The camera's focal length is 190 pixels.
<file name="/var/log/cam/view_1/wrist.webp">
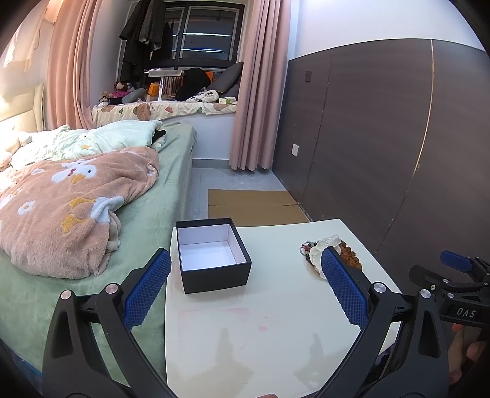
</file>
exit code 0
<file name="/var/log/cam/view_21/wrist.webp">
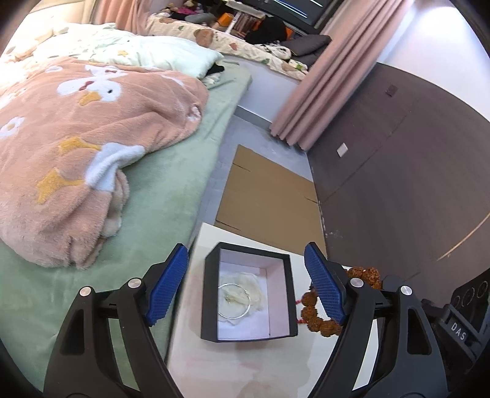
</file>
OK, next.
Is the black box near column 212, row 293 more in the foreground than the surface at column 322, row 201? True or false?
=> True
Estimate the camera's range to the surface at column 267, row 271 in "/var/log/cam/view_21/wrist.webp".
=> Around 27.5cm
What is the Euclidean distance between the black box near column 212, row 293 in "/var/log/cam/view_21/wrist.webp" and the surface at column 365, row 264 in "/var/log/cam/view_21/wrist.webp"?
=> Around 86.5cm
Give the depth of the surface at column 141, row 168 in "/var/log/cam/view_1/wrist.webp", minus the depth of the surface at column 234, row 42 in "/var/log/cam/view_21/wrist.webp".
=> -58.7cm
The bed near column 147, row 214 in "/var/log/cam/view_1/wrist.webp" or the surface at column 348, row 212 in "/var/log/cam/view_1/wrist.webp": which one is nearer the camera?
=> The bed near column 147, row 214 in "/var/log/cam/view_1/wrist.webp"
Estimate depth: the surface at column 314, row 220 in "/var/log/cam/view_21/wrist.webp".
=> Around 117.6cm
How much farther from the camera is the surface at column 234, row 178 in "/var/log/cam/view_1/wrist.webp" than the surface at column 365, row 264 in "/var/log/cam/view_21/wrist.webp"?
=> 100.4cm
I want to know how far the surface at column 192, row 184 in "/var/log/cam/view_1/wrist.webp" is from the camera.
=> Around 155.9cm
